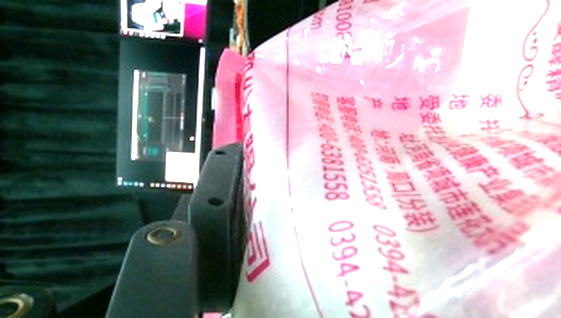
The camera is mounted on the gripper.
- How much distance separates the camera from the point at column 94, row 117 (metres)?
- 1.92 m
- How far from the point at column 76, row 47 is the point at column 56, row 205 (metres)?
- 0.79 m
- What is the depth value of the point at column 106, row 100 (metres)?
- 1.92 m
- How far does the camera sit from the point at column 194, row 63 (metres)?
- 1.71 m
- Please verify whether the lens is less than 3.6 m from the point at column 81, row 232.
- Yes
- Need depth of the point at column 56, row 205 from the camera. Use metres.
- 1.95 m
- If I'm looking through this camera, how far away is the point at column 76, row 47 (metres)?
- 1.88 m
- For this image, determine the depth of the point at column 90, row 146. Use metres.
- 1.93 m
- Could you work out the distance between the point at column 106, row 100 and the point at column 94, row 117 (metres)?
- 0.11 m
